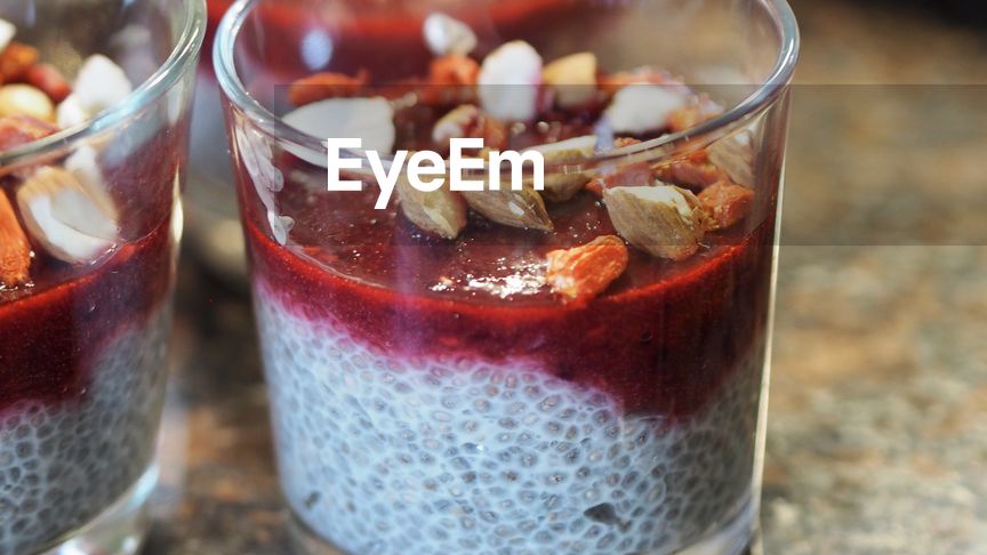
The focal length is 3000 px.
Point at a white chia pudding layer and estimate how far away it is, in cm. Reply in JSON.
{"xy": [495, 463], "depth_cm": 39.0}
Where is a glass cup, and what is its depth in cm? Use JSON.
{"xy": [513, 299], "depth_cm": 38.1}
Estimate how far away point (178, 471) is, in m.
0.451
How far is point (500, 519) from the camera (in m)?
0.395
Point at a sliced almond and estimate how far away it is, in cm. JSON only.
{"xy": [657, 219], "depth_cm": 38.4}
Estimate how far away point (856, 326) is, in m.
0.474
